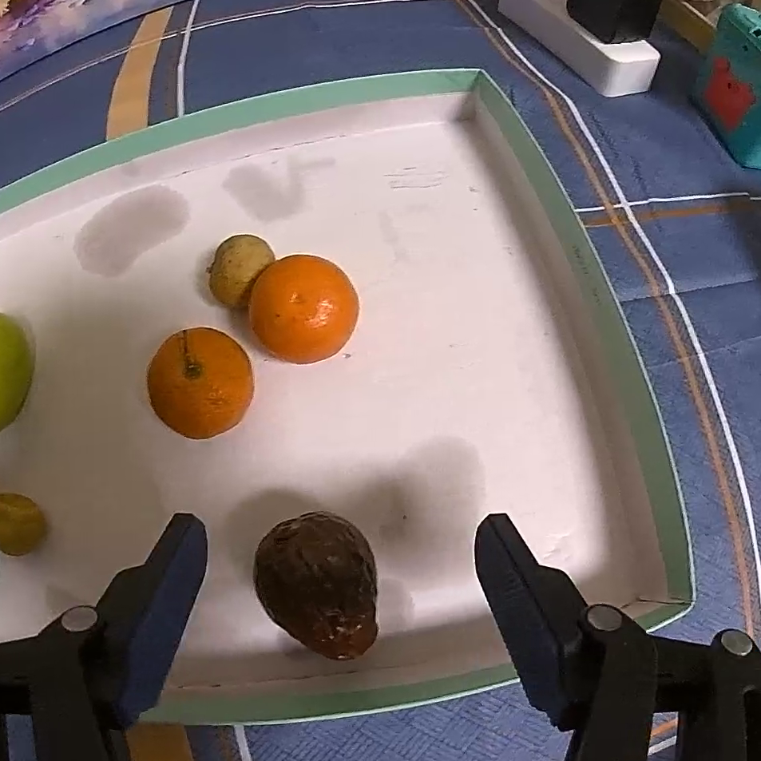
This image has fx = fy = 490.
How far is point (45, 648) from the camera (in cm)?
6.3
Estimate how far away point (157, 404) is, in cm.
14.7
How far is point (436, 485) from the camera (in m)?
0.15
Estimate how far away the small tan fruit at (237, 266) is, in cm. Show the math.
Actual size ≈ 2.7 cm
Opposite edges: (216, 301), (256, 236)
Size in pixels = √((256 − 216)² + (301 − 236)²) = 76 px
Distance = focal length × actual size / size in pixels = 490 × 2.7 / 76 = 17.4 cm
